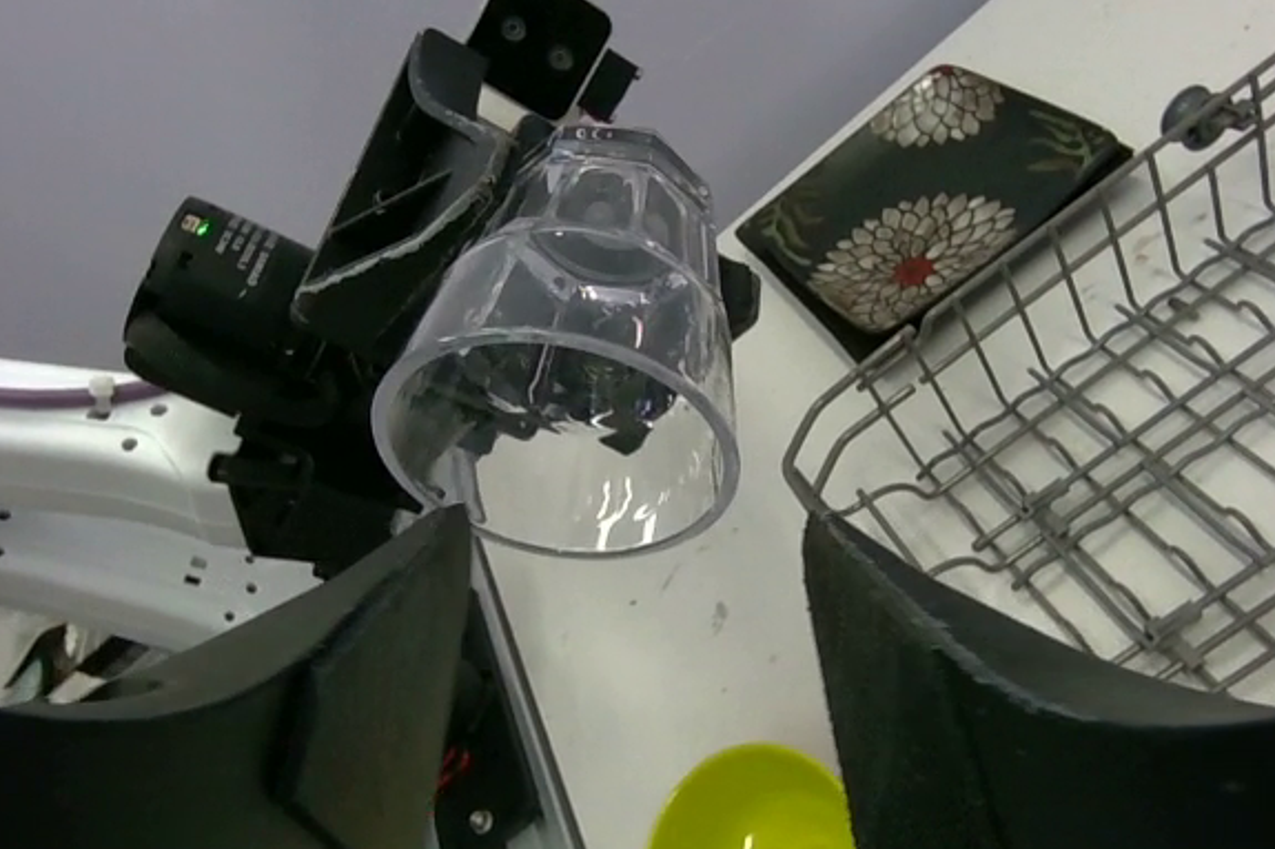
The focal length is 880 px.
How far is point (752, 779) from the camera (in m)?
0.395
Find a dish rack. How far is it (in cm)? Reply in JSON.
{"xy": [1092, 442], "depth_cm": 44.8}
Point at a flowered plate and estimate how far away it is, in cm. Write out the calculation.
Location: (967, 162)
Edge pixels: (799, 293), (1044, 102)
Size in the image = √((1044 − 799)² + (293 − 102)²) = 311 px
Physical size ≈ 20.4 cm
Depth = focal length × physical size ÷ size in the image = 880 × 20.4 ÷ 311 = 57.7 cm
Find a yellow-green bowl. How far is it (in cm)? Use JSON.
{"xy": [750, 841], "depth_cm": 40.6}
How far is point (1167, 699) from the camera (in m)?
0.070
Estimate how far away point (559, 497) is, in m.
0.170
